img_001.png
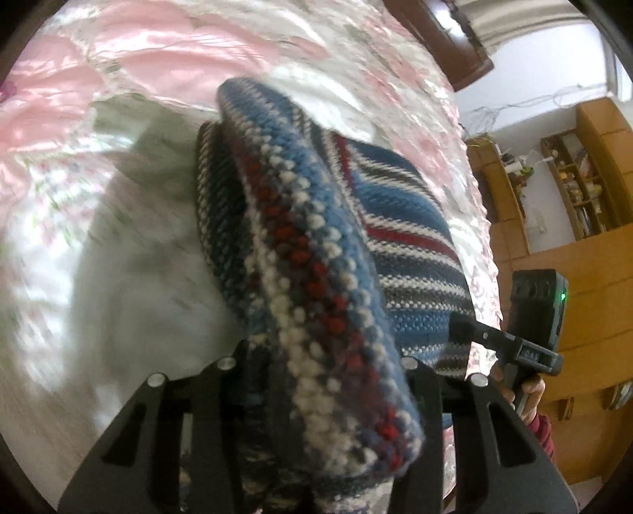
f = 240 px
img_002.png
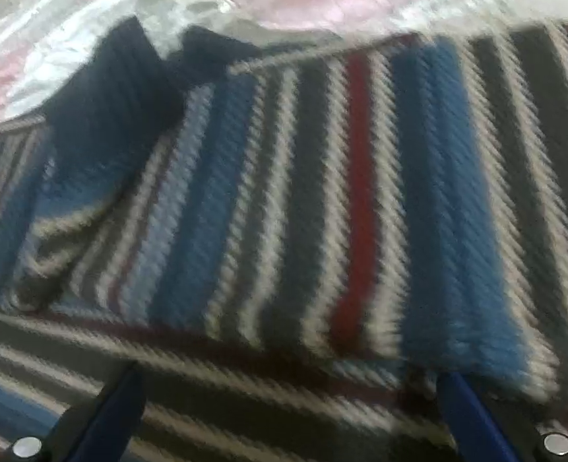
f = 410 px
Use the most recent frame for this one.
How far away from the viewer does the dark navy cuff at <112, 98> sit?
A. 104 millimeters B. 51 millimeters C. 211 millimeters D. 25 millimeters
C
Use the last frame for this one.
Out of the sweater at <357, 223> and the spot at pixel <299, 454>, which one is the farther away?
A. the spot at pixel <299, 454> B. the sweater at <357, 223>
B
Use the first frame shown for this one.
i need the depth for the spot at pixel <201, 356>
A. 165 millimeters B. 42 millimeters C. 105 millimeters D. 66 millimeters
C
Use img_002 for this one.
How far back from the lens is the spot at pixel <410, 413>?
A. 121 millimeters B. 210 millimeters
A
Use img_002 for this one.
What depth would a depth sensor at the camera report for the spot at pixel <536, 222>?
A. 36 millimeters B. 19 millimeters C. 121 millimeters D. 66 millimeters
C
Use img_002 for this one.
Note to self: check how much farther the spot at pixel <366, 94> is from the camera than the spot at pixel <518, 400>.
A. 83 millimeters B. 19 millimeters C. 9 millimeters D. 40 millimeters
A
